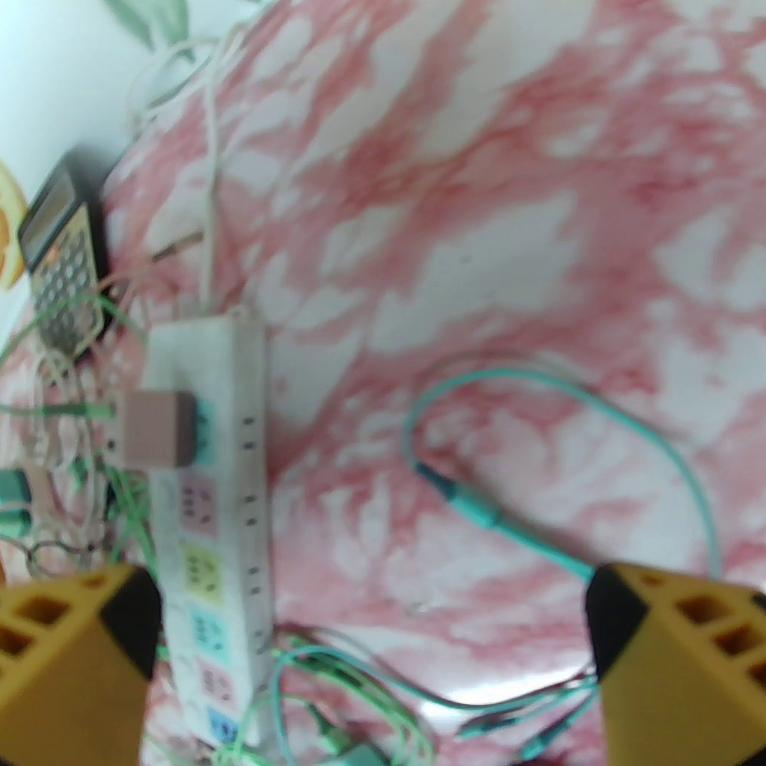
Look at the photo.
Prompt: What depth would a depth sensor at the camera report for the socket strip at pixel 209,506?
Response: 0.250 m

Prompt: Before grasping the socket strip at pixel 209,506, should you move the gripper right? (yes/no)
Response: no

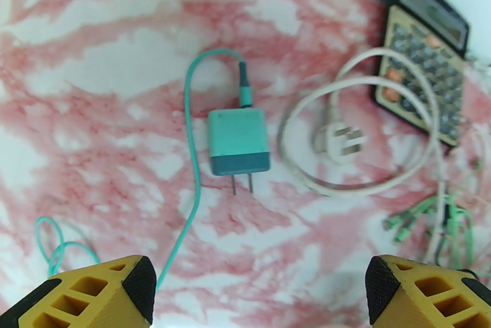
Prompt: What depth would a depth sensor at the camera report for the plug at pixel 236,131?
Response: 0.195 m

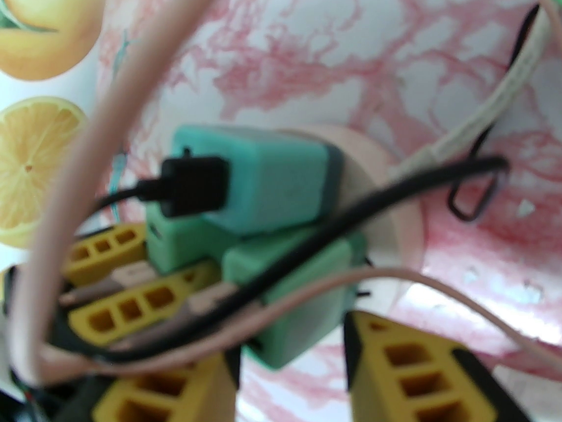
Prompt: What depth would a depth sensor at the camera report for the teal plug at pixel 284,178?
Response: 0.096 m

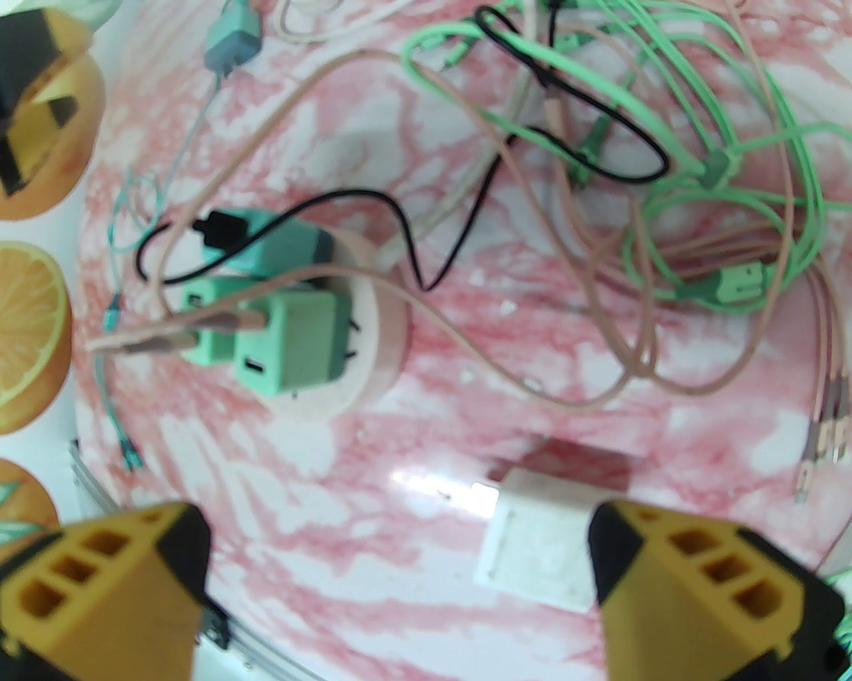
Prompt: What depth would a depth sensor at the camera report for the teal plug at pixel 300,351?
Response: 0.172 m

